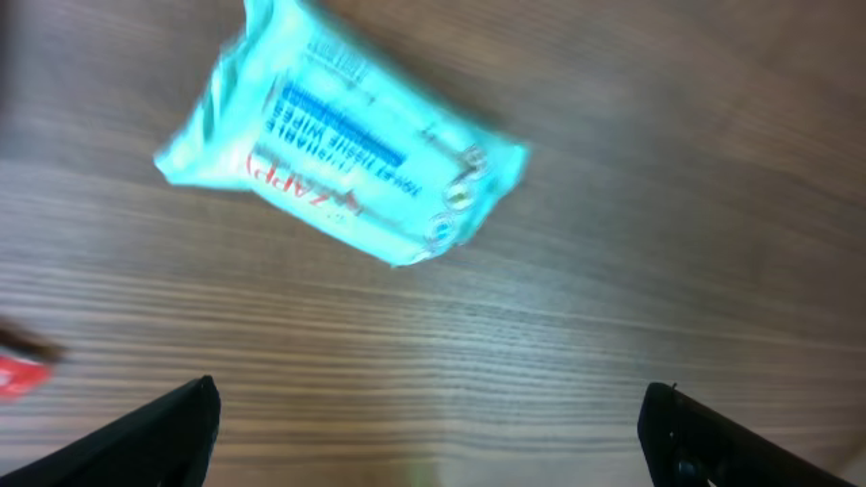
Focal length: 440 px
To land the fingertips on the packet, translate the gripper 2 inches to the left, 2 inches up and 3 inches forward.
